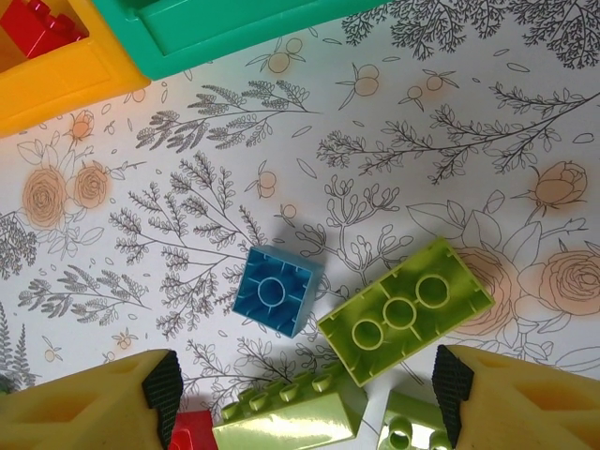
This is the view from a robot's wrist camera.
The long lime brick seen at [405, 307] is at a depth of 15.2 cm.
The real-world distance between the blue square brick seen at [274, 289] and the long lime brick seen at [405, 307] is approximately 5.9 cm.
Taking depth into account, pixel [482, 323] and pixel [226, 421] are 12.1 cm apart.
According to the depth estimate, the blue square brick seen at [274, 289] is 16.9 cm from the camera.
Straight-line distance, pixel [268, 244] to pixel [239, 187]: 3.4 cm.
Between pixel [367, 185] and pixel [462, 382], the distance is 10.7 cm.
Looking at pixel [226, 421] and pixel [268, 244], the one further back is pixel [268, 244].
